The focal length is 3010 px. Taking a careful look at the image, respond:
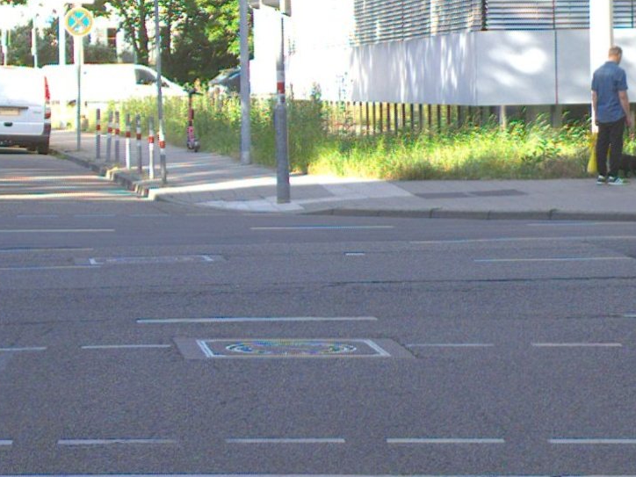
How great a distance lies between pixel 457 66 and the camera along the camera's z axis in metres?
52.3

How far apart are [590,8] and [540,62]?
46.5 inches

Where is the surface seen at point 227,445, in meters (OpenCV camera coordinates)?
(-0.38, 0.86, 12.66)

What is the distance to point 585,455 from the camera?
12.5 metres

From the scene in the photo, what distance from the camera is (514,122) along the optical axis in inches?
1896

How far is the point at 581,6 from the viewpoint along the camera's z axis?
47006mm

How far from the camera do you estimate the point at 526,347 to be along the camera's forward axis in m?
16.9

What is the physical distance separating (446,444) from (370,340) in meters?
4.62

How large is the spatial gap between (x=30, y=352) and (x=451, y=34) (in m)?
37.8

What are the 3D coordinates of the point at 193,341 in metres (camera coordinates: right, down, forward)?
(-0.71, 0.58, 17.24)

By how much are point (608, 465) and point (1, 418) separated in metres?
2.99

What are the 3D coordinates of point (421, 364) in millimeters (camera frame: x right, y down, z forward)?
(550, 667, 16074)

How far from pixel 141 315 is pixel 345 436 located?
6.09 m

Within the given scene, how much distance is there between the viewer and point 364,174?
4230 cm

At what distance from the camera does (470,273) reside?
22.8 m

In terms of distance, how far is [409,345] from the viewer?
56.3ft

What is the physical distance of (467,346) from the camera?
17026 millimetres

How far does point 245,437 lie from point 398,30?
1952 inches
